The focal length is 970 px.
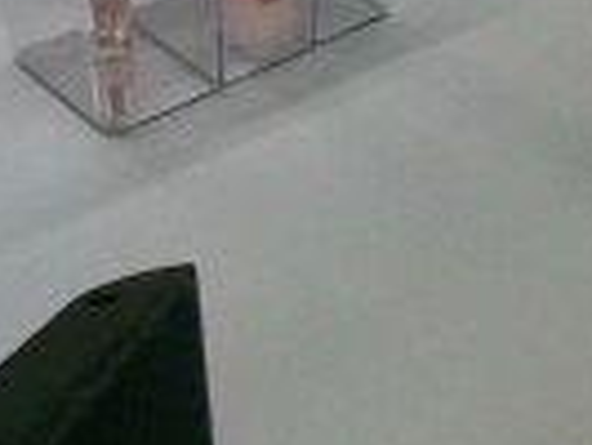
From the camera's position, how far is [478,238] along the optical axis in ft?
0.94

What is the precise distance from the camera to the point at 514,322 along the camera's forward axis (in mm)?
263

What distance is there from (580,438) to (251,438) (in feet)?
0.27

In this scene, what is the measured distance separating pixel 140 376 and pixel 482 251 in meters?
0.21

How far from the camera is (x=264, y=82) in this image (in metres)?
0.34

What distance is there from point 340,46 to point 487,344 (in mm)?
148

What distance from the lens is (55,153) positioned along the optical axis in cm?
31.1

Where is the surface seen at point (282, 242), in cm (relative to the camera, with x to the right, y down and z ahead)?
(-0.3, 0.6, 28.5)

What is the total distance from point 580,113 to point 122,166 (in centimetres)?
15.7

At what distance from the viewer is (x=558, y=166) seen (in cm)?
31.3

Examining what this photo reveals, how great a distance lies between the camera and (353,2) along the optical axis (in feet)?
1.18

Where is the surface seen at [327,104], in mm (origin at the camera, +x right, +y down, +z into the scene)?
(12, -40, 335)

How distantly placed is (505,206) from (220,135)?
9.4 centimetres

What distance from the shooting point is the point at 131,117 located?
318mm

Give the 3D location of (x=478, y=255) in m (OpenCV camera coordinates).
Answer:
(0.054, 0.010, 0.282)

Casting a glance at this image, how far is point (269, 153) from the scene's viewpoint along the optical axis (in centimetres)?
31.4

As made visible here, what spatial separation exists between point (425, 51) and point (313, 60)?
0.04 m

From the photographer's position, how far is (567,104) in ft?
1.12
